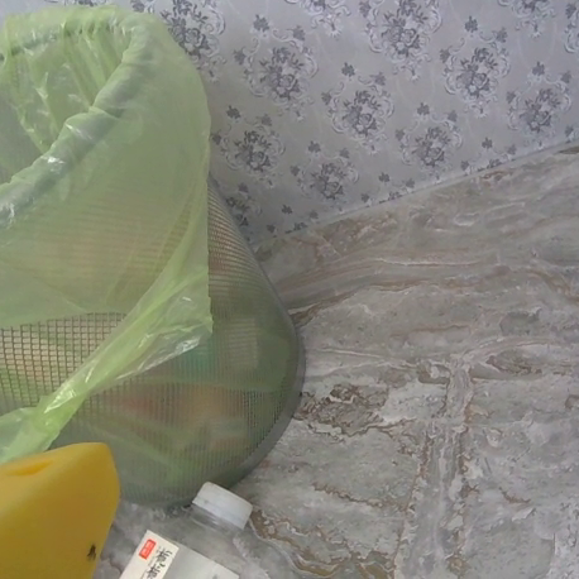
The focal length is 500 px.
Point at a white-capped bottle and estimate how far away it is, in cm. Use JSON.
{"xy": [191, 535], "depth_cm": 37.0}
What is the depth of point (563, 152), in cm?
50.7
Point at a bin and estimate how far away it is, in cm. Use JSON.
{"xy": [71, 224], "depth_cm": 19.7}
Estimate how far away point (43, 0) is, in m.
0.383
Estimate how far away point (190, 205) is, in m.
0.260
